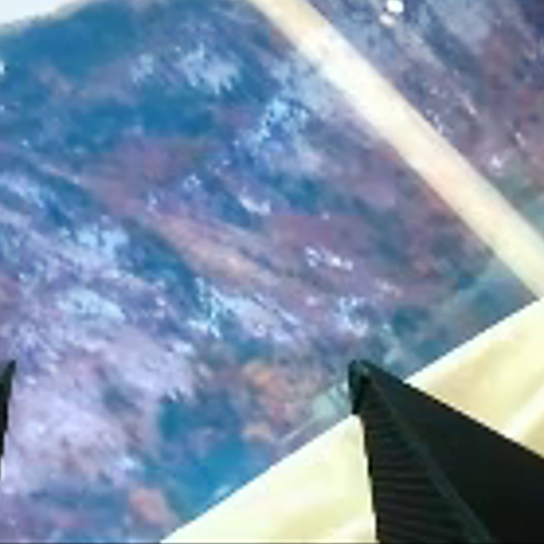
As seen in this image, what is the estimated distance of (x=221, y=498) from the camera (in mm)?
458

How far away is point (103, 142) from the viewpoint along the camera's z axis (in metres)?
0.548

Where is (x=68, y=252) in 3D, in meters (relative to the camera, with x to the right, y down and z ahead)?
(-0.111, -0.010, 0.506)

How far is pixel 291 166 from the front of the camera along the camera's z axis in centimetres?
57.3

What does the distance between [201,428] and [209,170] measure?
162 millimetres

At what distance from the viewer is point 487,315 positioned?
55.0 cm

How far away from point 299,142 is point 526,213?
0.480ft

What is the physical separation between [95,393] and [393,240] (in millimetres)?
201

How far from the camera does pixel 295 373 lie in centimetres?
50.2

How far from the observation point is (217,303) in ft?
1.681

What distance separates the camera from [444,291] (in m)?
0.552

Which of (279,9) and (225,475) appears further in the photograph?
(279,9)

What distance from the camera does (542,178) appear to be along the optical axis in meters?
0.615

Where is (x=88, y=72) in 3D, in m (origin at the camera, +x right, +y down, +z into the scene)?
(-0.113, -0.124, 0.572)

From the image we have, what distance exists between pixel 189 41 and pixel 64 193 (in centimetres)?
14.8

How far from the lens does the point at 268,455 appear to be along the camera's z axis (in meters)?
0.474

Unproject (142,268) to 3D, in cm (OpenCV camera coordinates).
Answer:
(-7.0, -0.2, 51.2)

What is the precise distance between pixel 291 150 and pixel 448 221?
0.104 meters

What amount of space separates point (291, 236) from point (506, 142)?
173 millimetres
